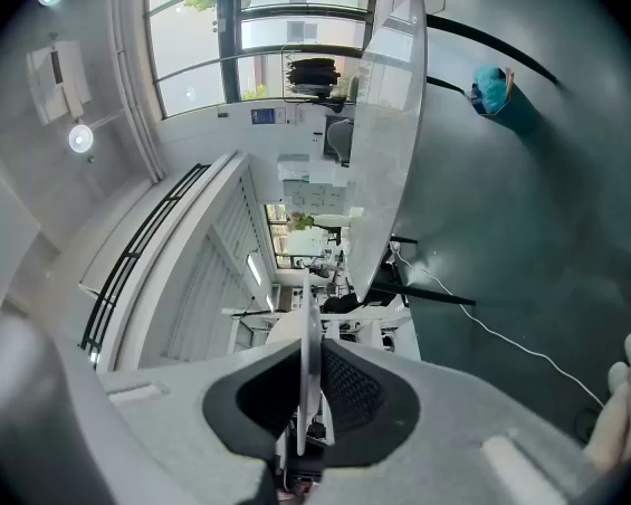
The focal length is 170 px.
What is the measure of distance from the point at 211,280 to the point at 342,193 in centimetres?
312.7

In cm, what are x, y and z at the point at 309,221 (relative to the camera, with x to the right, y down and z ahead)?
(-3.2, -17.5, 95.4)

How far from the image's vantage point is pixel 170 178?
3213mm

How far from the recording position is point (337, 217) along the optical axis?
955 mm

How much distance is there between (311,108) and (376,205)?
324.1 centimetres

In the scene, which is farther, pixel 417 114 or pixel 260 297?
pixel 260 297

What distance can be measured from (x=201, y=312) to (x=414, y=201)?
3.233 metres

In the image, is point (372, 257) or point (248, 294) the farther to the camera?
point (248, 294)

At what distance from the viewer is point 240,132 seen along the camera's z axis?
113.13 inches

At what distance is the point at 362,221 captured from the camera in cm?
75.3

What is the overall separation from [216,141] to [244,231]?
86.82 inches

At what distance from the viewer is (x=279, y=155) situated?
3279 millimetres

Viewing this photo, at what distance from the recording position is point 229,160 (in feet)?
9.766

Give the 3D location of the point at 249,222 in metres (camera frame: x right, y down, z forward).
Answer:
(-1.814, -0.822, 4.459)

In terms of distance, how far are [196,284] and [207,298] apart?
0.412 m

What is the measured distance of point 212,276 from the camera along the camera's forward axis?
8.804ft

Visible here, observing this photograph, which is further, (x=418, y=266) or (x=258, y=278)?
(x=258, y=278)

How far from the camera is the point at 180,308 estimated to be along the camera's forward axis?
185.8 cm

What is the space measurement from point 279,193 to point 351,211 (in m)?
3.516

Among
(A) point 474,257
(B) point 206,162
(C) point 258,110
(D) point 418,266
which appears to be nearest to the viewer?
(A) point 474,257

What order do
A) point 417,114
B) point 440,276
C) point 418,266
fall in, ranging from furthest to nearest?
point 418,266, point 440,276, point 417,114

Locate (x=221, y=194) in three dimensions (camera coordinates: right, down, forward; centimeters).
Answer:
(-146.6, -90.9, 239.0)

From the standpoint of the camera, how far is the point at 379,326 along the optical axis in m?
1.372
